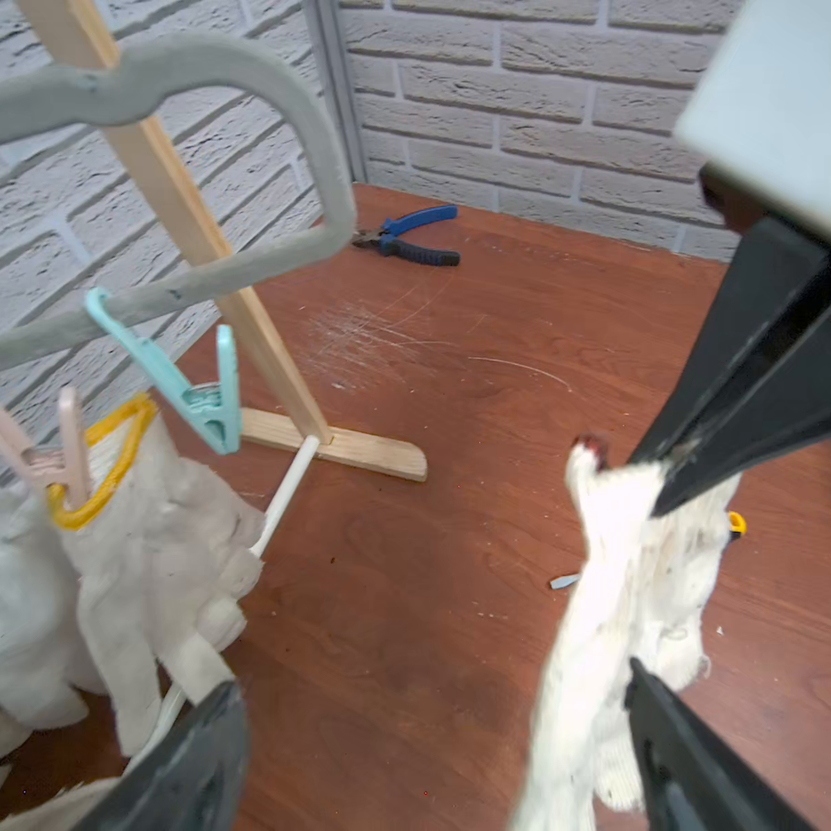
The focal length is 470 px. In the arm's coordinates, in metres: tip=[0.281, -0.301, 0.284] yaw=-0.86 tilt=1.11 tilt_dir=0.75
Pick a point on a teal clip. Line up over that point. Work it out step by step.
Teal clip: pixel (205, 405)
Where the gripper would land: (481, 768)
Error right in the picture: about -0.102 m
Error up in the picture: about 0.109 m
Picture right, in the arm's axes = (cos(yaw), sin(yaw)) = (cos(-0.86), sin(-0.86)) = (0.652, -0.758)
Picture up, in the arm's axes = (-sin(yaw), cos(yaw)) = (0.758, 0.652)
Move = error right * picture right + error up * picture up = -0.102 * (0.652, -0.758) + 0.109 * (0.758, 0.652) = (0.016, 0.148) m
New position = tip + move = (0.281, -0.301) + (0.016, 0.148) = (0.297, -0.153) m
Distance to move = sqrt(0.016^2 + 0.148^2) = 0.149 m
Lined up before moving (within 0.02 m)? 0.149 >= 0.02, so no
